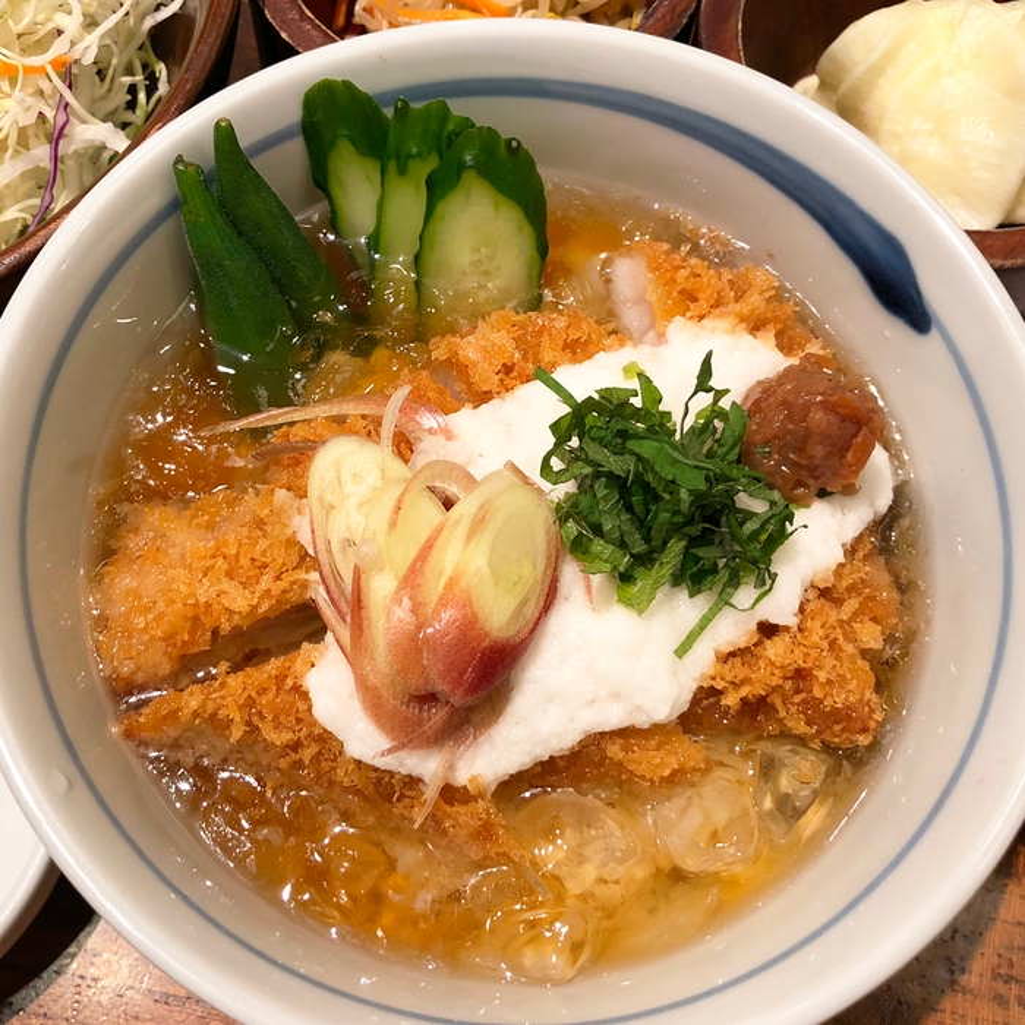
> Give me the depth of the point at x=687, y=502.
Estimated at 22.1 centimeters.
> Estimate the distance between the camera and the green herb garnish.
22.4 centimeters or so.
> How far does the purple cabbage shred lie from the point of view of this shot?
It's 29.7 centimeters away.
> Find the distance between the purple cabbage shred at pixel x=54, y=151 and the green herb garnish at pixel x=664, y=497.
approx 16.0 centimeters
> Next, the distance between the point at x=590, y=5 and the green okra at pixel x=236, y=300.
About 12.2 centimeters, straight-line.
